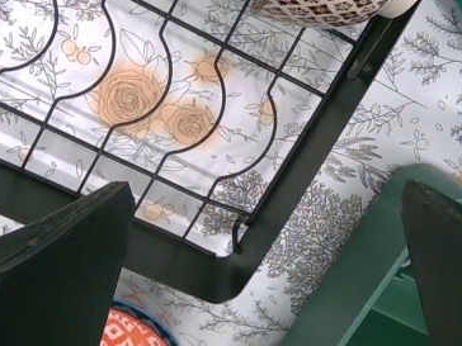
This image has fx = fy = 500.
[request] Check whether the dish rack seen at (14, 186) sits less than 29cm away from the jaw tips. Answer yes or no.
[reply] yes
